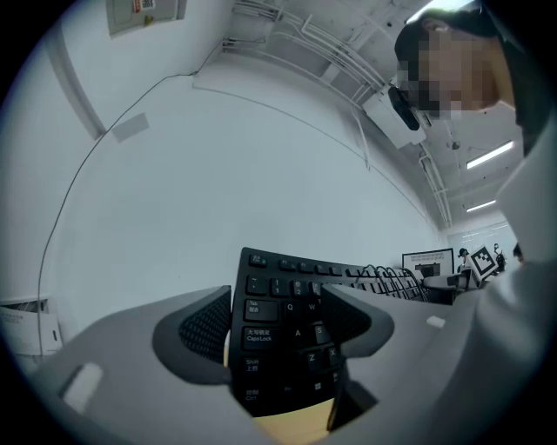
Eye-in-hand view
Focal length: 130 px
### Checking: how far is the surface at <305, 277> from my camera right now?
10.9 cm

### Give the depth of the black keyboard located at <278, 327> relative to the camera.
8.1 cm

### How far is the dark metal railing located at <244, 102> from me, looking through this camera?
This image doesn't seem to have a dark metal railing in it.

